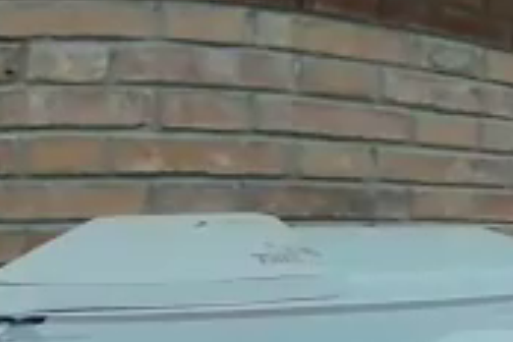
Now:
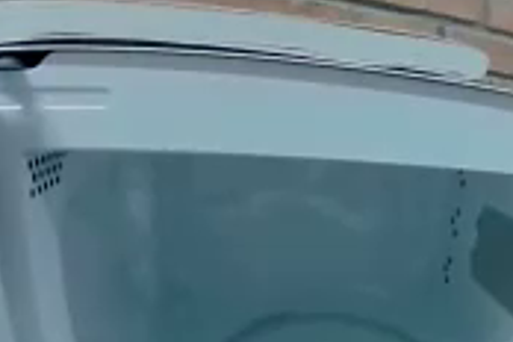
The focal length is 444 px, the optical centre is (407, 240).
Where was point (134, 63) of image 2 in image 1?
[103, 323]
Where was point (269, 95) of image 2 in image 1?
[193, 334]
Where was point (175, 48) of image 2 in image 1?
[128, 312]
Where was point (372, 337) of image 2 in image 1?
out of view
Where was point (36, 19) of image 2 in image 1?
[36, 299]
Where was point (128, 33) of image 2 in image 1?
[97, 305]
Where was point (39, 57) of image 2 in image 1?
[42, 320]
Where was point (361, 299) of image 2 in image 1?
out of view
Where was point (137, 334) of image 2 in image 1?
out of view
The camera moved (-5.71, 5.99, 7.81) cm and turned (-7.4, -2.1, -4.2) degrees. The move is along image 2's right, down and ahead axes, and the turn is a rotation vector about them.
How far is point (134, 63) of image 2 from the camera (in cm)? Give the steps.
Same point in image 1: (103, 323)
Lens distortion: too large to triangulate
Estimated depth ≈ 12.1 cm
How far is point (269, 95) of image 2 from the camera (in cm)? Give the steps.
Same point in image 1: (193, 334)
Lens distortion: too large to triangulate
Estimated depth ≈ 14.0 cm
